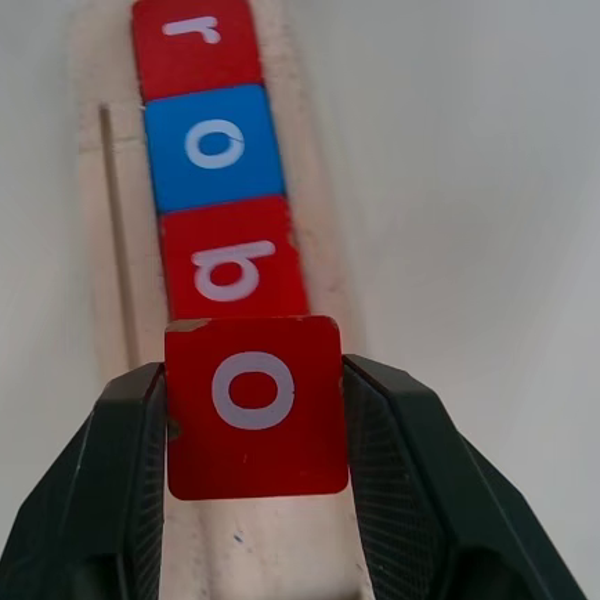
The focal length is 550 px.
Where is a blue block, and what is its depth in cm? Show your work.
Position in the image: (223, 127)
Edge pixels: (150, 158), (274, 137)
Size in the image = sqrt((274 - 150)^2 + (158 - 137)^2) = 126 px
Actual size ≈ 3.0 cm
Depth = focal length * actual size / size in the image = 550 * 3.0 / 126 = 13.1 cm
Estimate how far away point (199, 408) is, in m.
0.095
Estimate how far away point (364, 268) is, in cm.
13.4
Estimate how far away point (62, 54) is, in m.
0.154
